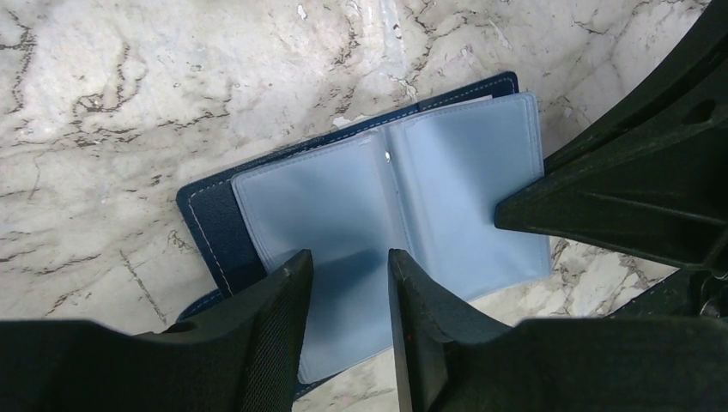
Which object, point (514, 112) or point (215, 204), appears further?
point (514, 112)

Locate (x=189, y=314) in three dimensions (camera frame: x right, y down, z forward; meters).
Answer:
(-0.068, 0.040, 0.141)

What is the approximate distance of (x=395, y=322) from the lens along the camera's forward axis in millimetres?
121

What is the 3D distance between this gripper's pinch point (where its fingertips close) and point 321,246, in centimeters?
1.2

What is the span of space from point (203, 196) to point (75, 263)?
0.150 ft

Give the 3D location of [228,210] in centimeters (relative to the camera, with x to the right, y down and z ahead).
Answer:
(-5.1, 0.0, 13.6)

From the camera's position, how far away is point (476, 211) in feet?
0.58

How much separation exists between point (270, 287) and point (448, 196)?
9.7 centimetres

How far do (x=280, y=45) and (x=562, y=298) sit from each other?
0.22 metres

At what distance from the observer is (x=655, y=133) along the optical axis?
128 mm

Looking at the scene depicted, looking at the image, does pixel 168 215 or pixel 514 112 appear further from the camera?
pixel 514 112

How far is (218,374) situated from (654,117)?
15.7cm

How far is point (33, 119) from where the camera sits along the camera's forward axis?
0.11 meters

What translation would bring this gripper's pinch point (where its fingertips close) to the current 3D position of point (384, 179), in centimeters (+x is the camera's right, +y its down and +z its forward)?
(1.4, -3.1, 0.6)

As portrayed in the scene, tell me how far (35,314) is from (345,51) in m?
0.14

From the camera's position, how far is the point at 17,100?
10.9 centimetres

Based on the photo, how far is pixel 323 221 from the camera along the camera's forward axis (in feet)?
0.48

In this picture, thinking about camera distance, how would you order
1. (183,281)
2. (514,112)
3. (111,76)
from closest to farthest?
(111,76) → (183,281) → (514,112)

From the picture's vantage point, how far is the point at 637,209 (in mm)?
150

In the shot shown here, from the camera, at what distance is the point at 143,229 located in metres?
0.13

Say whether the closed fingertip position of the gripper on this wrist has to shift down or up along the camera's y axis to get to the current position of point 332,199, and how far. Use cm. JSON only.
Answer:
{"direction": "up", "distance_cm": 2.3}

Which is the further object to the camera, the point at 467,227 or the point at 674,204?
the point at 467,227

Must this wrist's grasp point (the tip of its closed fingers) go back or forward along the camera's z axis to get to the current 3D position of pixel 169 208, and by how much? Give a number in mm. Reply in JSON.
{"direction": "back", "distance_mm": 18}

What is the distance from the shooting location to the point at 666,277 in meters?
0.29

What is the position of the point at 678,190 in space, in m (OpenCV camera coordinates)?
(0.118, -0.008, 0.140)

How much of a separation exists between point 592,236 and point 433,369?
134 mm

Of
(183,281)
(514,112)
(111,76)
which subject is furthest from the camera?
(514,112)
